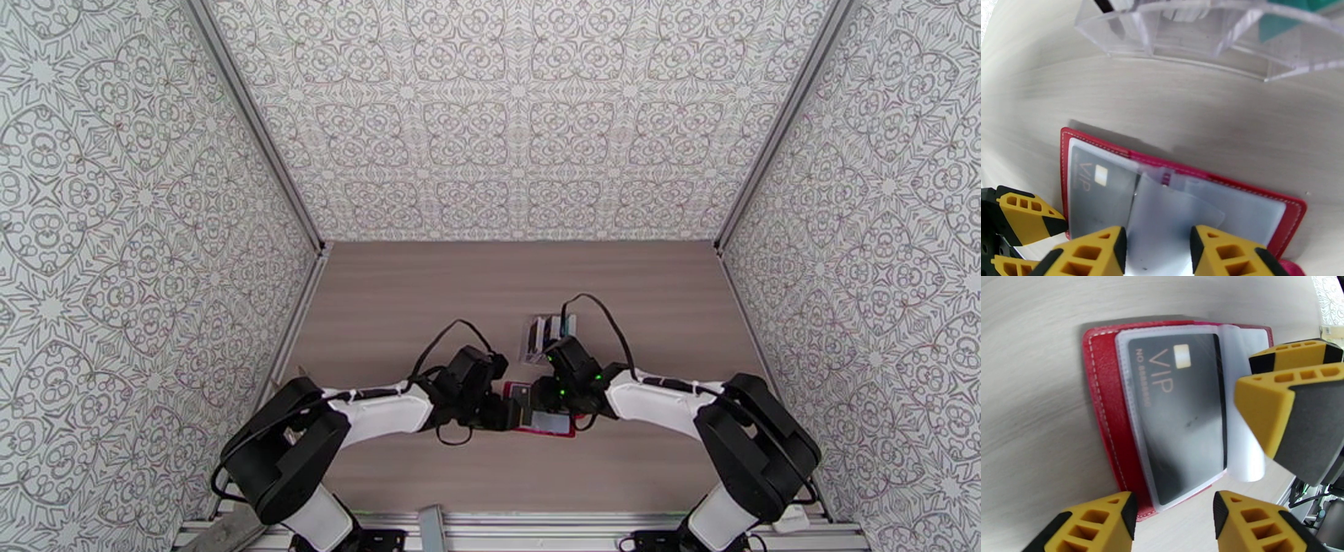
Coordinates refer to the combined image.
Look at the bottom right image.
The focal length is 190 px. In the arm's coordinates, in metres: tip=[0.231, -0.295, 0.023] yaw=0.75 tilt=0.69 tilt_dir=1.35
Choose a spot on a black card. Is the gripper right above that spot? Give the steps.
Black card: at (1185, 421)
Where the gripper would land: (1161, 497)
Error right in the image ≈ 0.014 m
Error up in the image ≈ 0.042 m
Image right, in the arm's axes = (cos(yaw), sin(yaw)) = (cos(0.75), sin(0.75)) = (0.732, 0.682)
Image up, in the arm's axes = (-sin(yaw), cos(yaw)) = (-0.682, 0.732)
Move = error right * image right + error up * image up = 0.014 * (0.732, 0.682) + 0.042 * (-0.682, 0.732) = (-0.018, 0.040) m
Goal = tip + move = (0.231, -0.295) + (-0.018, 0.040) = (0.213, -0.255) m
Length of the move = sqrt((-0.018)^2 + 0.040^2) = 0.044 m
Lined up (within 0.02 m)? 0.044 >= 0.02, so no
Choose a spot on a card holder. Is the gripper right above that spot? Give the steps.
Card holder: at (1103, 389)
Where the gripper would land: (1161, 497)
Error right in the image ≈ -0.029 m
Error up in the image ≈ 0.058 m
Image right, in the arm's axes = (cos(yaw), sin(yaw)) = (cos(0.75), sin(0.75)) = (0.732, 0.682)
Image up, in the arm's axes = (-sin(yaw), cos(yaw)) = (-0.682, 0.732)
Move = error right * image right + error up * image up = -0.029 * (0.732, 0.682) + 0.058 * (-0.682, 0.732) = (-0.061, 0.023) m
Goal = tip + move = (0.231, -0.295) + (-0.061, 0.023) = (0.170, -0.272) m
Length of the move = sqrt((-0.061)^2 + 0.023^2) = 0.065 m
Lined up (within 0.02 m)? 0.065 >= 0.02, so no
